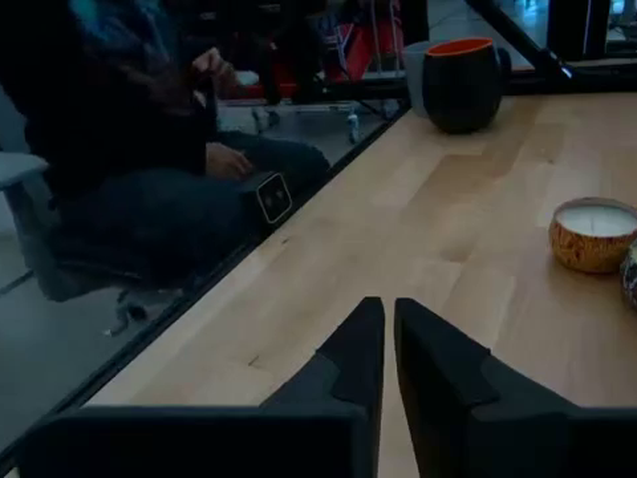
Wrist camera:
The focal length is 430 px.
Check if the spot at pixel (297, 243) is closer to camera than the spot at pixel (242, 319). no
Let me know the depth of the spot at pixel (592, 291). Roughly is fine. about 29cm
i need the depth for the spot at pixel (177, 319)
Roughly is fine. about 37cm
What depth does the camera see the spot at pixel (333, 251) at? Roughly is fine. about 41cm
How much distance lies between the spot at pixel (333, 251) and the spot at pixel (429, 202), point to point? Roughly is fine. about 12cm
